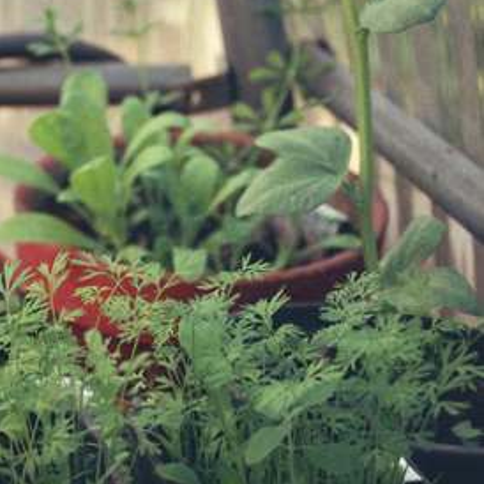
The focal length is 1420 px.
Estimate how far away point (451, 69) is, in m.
1.08
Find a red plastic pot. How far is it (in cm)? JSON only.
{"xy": [249, 292], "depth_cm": 105.9}
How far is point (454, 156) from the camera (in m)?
1.05
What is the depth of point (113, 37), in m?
1.66
